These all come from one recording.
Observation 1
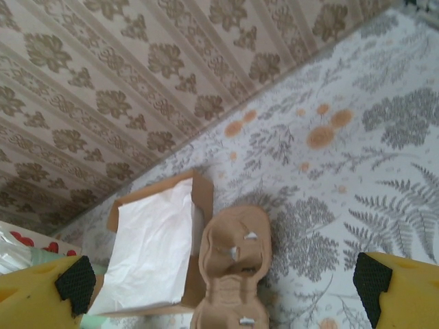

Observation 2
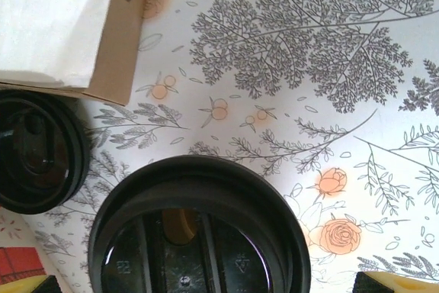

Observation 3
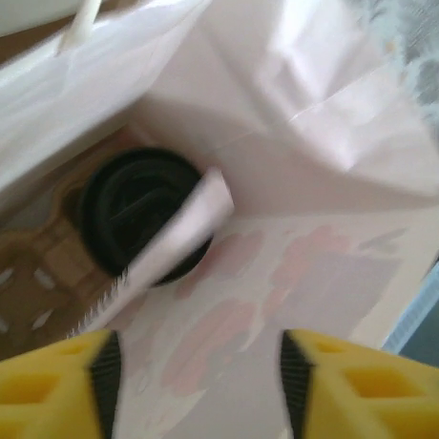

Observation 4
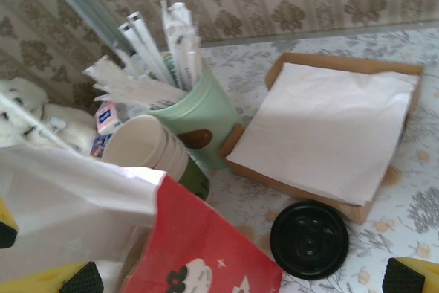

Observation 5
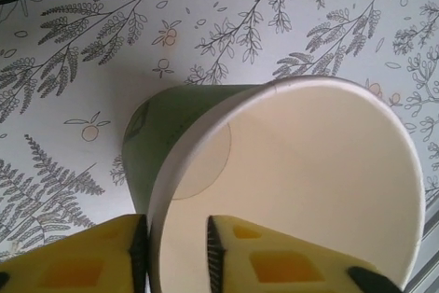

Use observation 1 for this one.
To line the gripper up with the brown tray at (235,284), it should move 1.7 cm to the right and 18.8 cm down.
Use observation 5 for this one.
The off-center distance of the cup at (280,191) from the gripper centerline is 4.5 cm to the right.
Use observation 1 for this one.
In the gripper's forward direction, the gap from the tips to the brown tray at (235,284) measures 15.3 cm.
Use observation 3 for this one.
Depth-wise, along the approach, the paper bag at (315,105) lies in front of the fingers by 7.7 cm.
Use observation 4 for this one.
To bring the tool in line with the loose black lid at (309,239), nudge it right.
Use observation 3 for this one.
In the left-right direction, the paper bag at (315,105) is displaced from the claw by 4.4 cm to the right.
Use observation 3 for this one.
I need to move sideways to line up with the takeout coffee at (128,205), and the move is 4.2 cm to the left.
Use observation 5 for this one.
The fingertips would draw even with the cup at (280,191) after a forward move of 5.4 cm.
